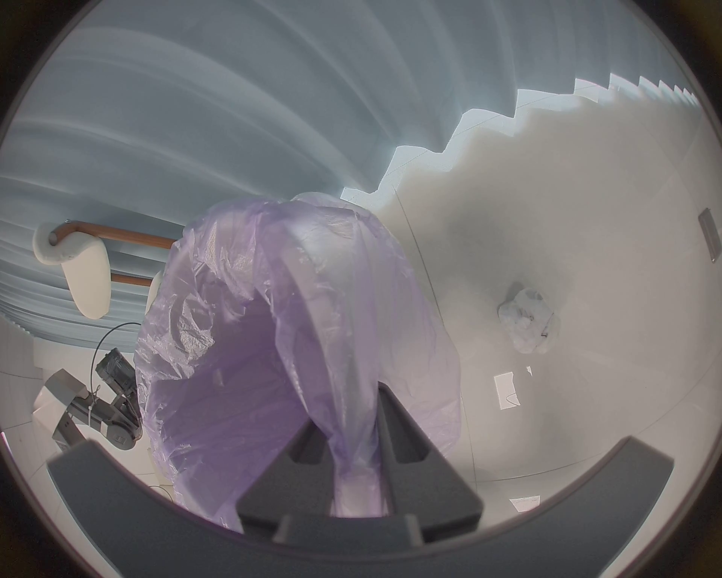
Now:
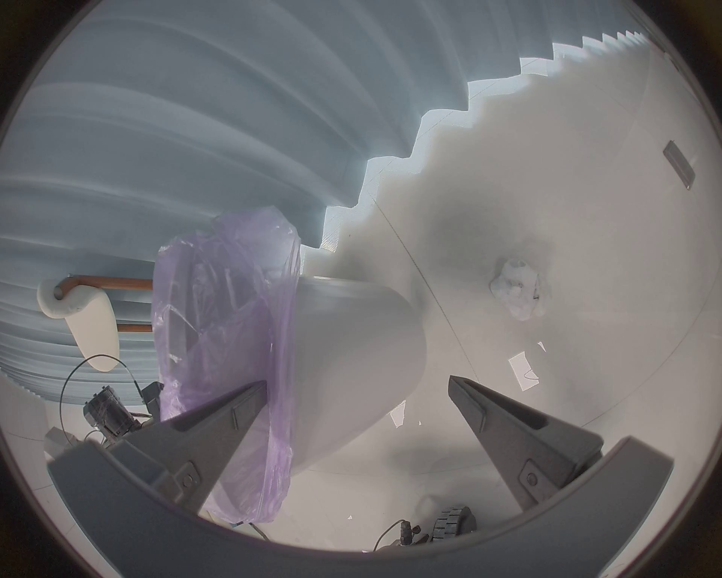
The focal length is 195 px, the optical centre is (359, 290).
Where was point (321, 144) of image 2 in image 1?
[350, 120]
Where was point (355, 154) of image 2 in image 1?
[385, 139]
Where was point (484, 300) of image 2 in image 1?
[488, 321]
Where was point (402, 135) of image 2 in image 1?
[439, 127]
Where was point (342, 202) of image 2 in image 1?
[360, 185]
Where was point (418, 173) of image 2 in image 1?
[448, 172]
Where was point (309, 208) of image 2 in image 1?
[325, 186]
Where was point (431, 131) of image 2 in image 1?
[470, 130]
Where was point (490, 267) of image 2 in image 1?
[502, 289]
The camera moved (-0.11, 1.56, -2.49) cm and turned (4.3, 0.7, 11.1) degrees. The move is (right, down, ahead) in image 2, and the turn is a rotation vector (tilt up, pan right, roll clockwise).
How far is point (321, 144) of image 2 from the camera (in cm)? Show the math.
Match in image 1: (350, 120)
Lens distortion: too large to triangulate
Estimated depth ≈ 36.5 cm
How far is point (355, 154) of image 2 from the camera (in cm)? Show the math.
Match in image 1: (385, 139)
Lens distortion: too large to triangulate
Estimated depth ≈ 44.9 cm
